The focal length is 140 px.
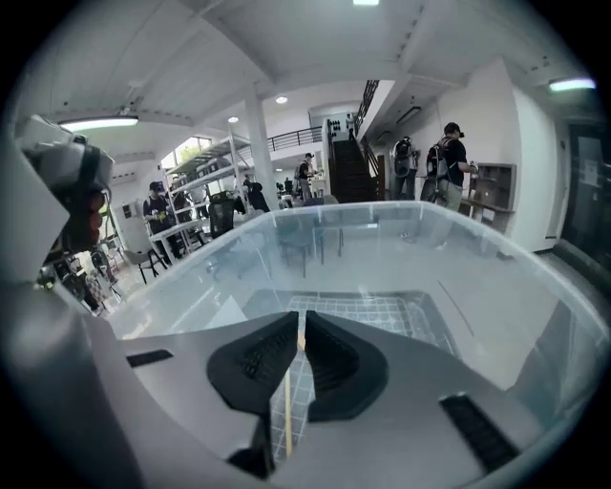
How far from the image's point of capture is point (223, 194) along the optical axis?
1.929 m

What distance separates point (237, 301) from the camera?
264 mm

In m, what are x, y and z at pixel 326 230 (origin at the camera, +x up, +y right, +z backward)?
(0.029, 0.052, -0.387)

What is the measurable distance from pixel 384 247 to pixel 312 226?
0.203 meters

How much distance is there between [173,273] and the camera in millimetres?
153

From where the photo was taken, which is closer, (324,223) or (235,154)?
(324,223)

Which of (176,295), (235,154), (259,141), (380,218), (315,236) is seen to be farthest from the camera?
(259,141)

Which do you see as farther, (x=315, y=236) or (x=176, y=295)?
(x=315, y=236)

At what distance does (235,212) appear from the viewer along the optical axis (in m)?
2.076

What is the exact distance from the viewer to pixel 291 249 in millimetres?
433

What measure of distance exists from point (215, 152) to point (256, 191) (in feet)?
3.592

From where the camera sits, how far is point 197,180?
6.800 feet

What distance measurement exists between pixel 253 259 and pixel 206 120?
3488 mm

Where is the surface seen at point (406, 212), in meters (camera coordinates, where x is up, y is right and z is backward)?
(0.072, 0.248, -0.316)

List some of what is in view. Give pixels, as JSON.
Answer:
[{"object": "container", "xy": [458, 249]}, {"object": "hanger", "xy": [286, 411]}]

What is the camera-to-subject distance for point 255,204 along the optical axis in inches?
78.33

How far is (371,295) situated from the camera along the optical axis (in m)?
0.428

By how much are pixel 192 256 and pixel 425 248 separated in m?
0.473
